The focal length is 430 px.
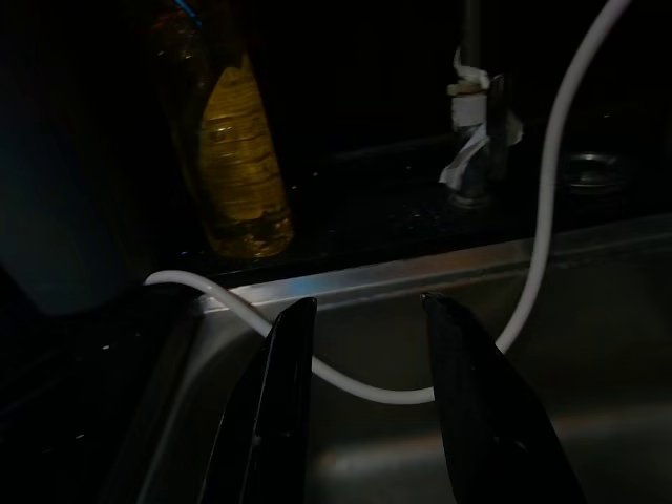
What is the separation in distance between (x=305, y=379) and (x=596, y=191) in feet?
1.177

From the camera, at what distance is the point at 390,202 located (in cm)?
39.9

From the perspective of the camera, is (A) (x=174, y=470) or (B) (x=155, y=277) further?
(B) (x=155, y=277)

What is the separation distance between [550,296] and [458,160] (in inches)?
5.37

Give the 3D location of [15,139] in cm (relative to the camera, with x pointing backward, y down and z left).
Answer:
(-26.9, -6.7, 20.4)

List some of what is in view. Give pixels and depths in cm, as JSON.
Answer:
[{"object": "white hose", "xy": [543, 236], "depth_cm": 32.2}, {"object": "tap", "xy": [475, 126], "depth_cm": 33.1}, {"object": "yellow bottle", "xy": [240, 179], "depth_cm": 35.3}]

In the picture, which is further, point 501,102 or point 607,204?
point 607,204

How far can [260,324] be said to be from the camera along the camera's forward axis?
1.077ft

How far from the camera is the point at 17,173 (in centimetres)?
27.7

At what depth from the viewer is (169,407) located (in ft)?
0.905

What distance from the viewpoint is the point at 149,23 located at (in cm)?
28.8

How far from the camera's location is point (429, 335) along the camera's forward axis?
0.358 ft

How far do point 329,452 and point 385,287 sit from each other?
17.2cm

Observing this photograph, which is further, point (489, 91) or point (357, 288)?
point (357, 288)

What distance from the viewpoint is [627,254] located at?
0.330 m

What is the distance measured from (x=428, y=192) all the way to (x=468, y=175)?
5.8 cm

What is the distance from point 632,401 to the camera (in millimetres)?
385

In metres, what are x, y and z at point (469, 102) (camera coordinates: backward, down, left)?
(-0.323, -0.109, -0.102)
